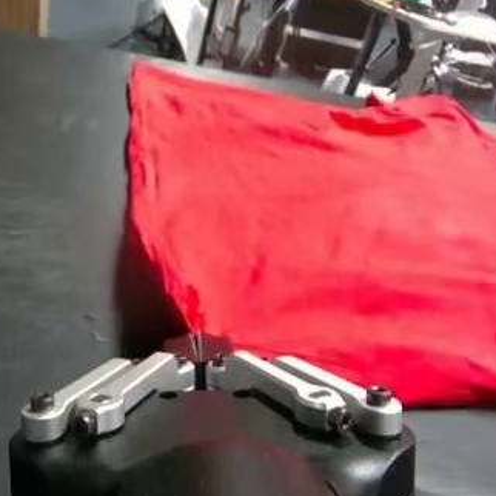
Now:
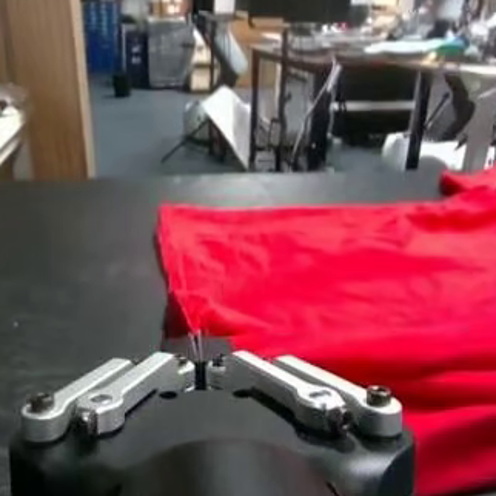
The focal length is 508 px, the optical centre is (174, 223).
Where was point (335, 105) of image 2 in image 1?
[289, 28]
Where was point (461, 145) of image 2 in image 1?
[392, 92]
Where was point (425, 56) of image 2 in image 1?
out of view
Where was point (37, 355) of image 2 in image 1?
out of view
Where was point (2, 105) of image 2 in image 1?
out of view
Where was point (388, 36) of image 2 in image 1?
out of view
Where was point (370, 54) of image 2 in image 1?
out of view
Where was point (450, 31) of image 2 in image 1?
out of view
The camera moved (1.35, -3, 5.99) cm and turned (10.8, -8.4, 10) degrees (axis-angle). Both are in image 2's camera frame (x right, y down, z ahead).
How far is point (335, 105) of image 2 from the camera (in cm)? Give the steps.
In image 1: (289, 28)
Lens distortion: small
Without the rotation = (289, 28) rotated by (-10.8, 8.4, -10) degrees = (334, 103)
Disparity in y = 103 - 105 = -2 px, too small to triangulate
Estimated depth: about 390.1 cm
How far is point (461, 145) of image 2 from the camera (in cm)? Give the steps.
In image 1: (392, 92)
Lens distortion: small
Without the rotation = (392, 92) rotated by (-10.8, 8.4, -10) degrees = (456, 141)
Disparity in x = 456 - 461 = -5 px, too small to triangulate
Estimated depth: about 261.8 cm
